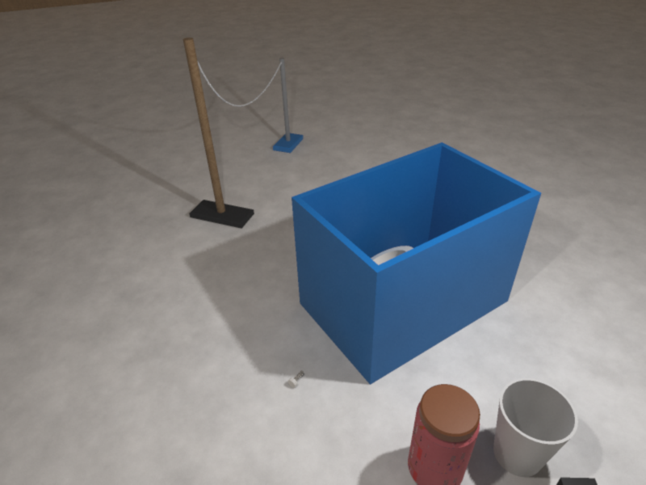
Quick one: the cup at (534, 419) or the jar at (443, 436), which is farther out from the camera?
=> The cup.
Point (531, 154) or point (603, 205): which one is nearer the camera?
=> Point (603, 205).
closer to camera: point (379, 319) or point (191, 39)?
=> Point (379, 319).
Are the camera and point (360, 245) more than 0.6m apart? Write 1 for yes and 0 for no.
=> 1
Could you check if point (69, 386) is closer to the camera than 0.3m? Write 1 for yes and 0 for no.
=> 0
